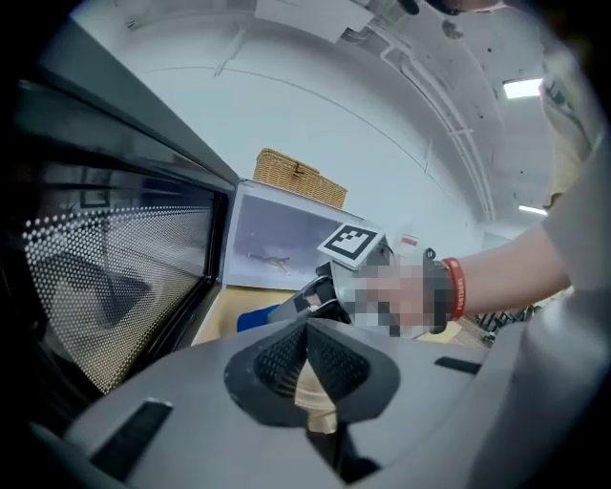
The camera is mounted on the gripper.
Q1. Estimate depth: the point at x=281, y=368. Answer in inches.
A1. 2.8 inches

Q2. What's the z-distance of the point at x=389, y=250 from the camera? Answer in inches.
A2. 6.5 inches

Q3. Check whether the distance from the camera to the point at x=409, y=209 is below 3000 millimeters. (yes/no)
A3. Yes

